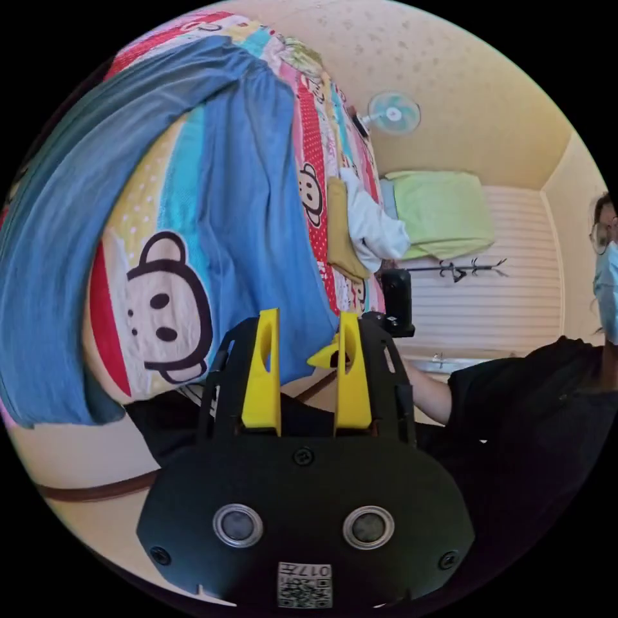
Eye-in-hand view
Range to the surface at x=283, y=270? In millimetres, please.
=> 337 millimetres
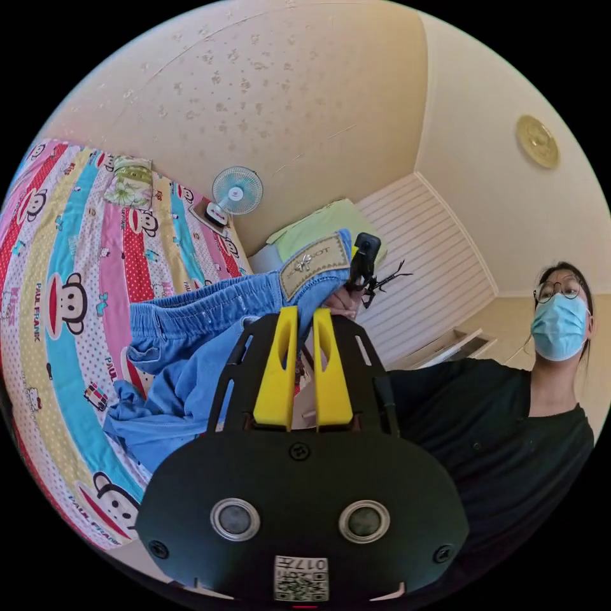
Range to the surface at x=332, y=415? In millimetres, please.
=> 62 millimetres
